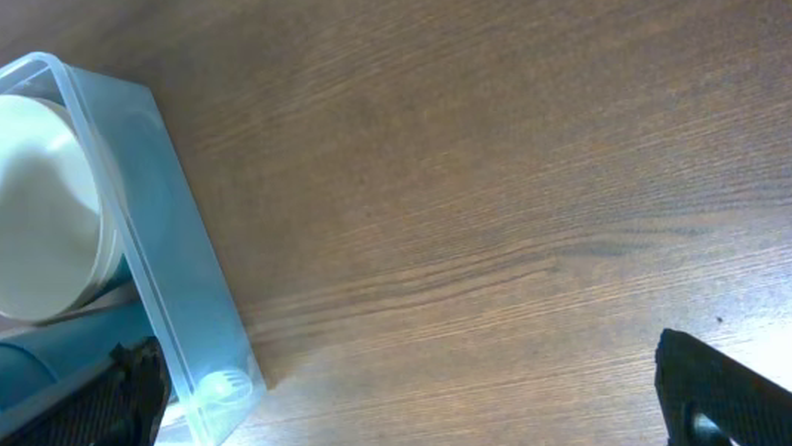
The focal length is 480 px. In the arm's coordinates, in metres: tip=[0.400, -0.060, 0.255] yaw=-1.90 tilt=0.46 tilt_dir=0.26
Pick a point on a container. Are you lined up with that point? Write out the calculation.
Container: at (111, 105)
Where the gripper would land: (497, 218)
Error right in the image ≈ -0.283 m
Error up in the image ≈ 0.083 m
Image right, in the arm's axes = (cos(yaw), sin(yaw)) = (cos(-1.90), sin(-1.90)) = (-0.323, -0.946)
Image up, in the arm's axes = (-sin(yaw), cos(yaw)) = (0.946, -0.323)
Move = error right * image right + error up * image up = -0.283 * (-0.323, -0.946) + 0.083 * (0.946, -0.323) = (0.170, 0.241) m
Target = tip + move = (0.400, -0.060) + (0.170, 0.241) = (0.570, 0.181) m
Length of the move = sqrt(0.170^2 + 0.241^2) = 0.295 m
Lined up (within 0.02 m)? 0.295 >= 0.02, so no
